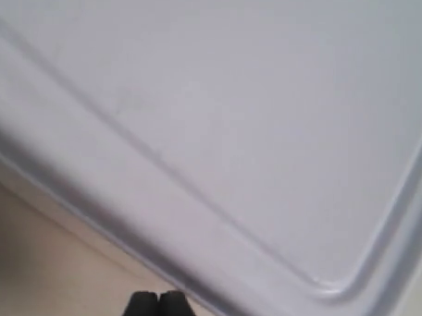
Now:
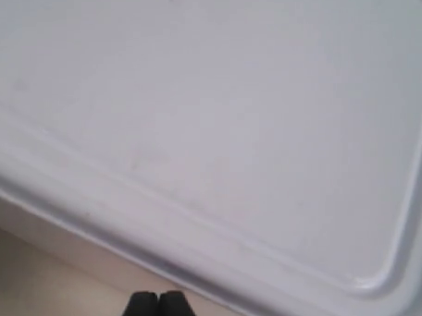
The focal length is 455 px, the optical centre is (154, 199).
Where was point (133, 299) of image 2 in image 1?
on the gripper
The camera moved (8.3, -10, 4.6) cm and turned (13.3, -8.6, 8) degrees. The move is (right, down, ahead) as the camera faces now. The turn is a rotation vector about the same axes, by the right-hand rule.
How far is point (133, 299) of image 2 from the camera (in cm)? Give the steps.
Same point in image 1: it moves with the camera, so can't triangulate
Depth by eye ≈ 11.0 cm
